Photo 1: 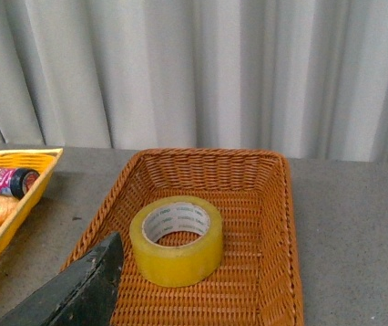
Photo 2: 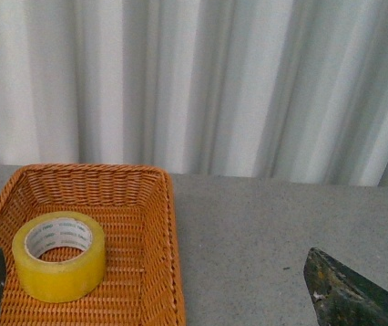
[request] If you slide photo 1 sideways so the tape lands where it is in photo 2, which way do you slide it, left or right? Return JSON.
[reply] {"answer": "left"}
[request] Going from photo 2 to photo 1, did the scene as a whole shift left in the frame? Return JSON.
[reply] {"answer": "no"}
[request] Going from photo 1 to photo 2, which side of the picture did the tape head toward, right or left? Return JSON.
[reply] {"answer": "left"}
